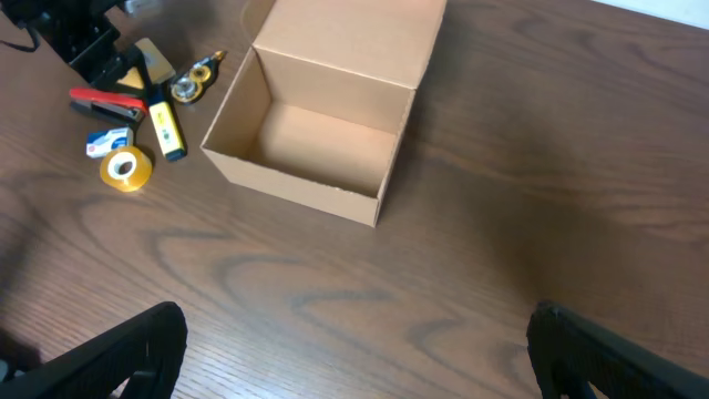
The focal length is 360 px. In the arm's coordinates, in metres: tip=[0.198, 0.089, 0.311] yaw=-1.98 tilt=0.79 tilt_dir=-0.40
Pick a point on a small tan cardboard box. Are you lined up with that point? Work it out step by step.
Small tan cardboard box: at (301, 143)
Going straight down, the gripper lands at: (356, 333)
Error right in the picture ≈ -0.072 m
Error up in the picture ≈ 0.233 m
Picture right, in the arm's axes = (cos(yaw), sin(yaw)) = (cos(-1.98), sin(-1.98)) = (-0.398, -0.917)
Picture up, in the arm's axes = (-sin(yaw), cos(yaw)) = (0.917, -0.398)
Move = error right × picture right + error up × picture up = -0.072 × (-0.398, -0.917) + 0.233 × (0.917, -0.398) = (0.242, -0.027) m
Goal = tip + move = (0.198, 0.089) + (0.242, -0.027) = (0.440, 0.062) m
Length of the move = √(0.242² + (-0.027)²) = 0.244 m
Lined up (within 0.02 m)? 0.244 ≥ 0.02, so no
